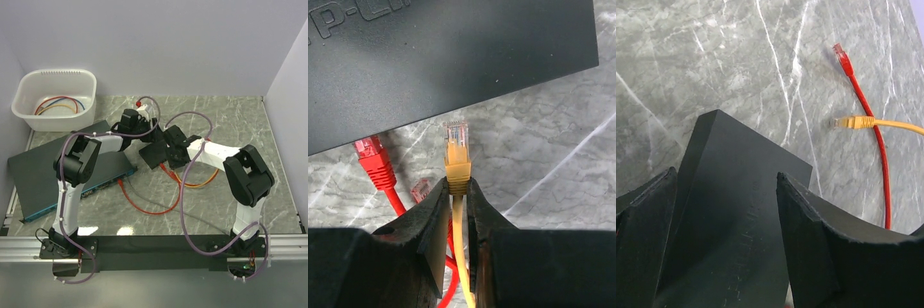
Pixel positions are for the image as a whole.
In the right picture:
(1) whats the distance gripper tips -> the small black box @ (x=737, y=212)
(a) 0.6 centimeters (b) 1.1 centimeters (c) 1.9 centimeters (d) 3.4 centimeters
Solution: d
